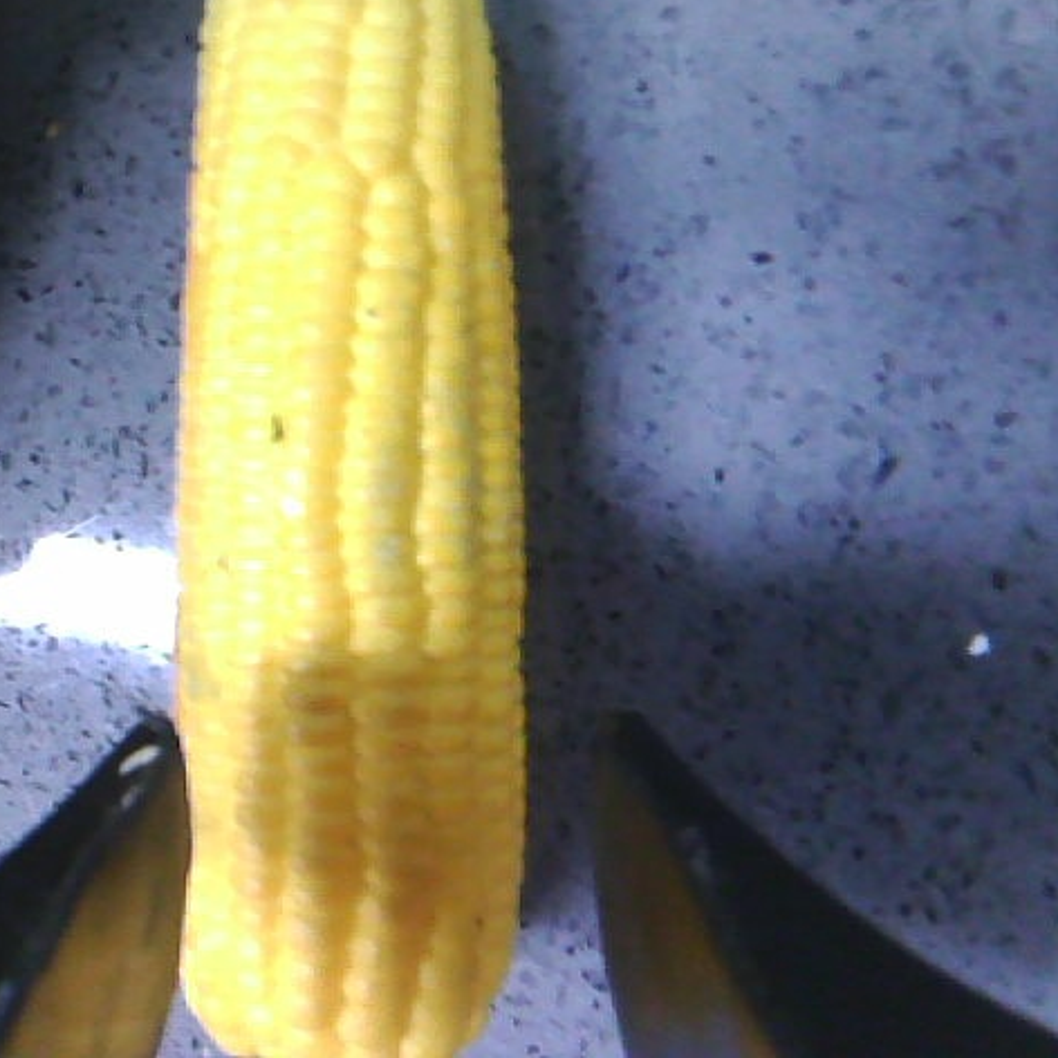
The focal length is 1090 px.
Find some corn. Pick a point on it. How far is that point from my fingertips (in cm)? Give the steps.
Where the fingertips would meet: pixel (396, 794), depth ≈ 11.7 cm
Corn: pixel (348, 496), depth ≈ 12.7 cm
Ahead = object depth - fingertip depth = 12.7 - 11.7 = 1.0 cm
Right of the fingertips ≈ -0.5 cm
Down from the fingertips ≈ -3.2 cm
Straight-line distance = √(ahead² + right² + down²) = √(1.0² + (-0.5)² + (-3.2)²) = 3.4 cm
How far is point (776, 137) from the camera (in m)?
0.16
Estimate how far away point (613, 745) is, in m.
0.11
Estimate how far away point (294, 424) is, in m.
0.13
